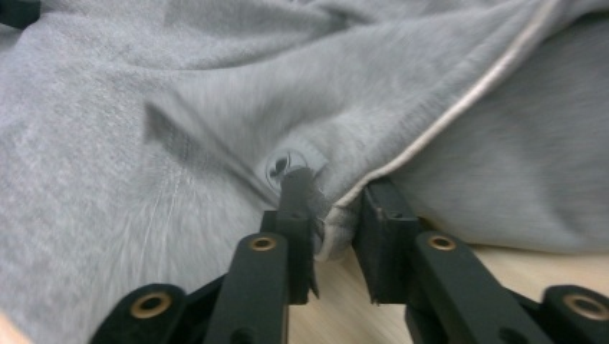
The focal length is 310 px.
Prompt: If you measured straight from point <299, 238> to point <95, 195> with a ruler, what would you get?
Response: 10.7 cm

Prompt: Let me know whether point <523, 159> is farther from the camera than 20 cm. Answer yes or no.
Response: No

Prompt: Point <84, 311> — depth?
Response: 9.8 cm

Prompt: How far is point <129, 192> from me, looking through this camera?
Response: 13.2 cm

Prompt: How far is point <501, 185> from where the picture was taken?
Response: 9.7 cm

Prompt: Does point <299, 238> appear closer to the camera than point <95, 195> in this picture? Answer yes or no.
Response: Yes

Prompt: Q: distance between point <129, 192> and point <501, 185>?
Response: 14.0 cm

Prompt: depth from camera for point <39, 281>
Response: 10.8 cm

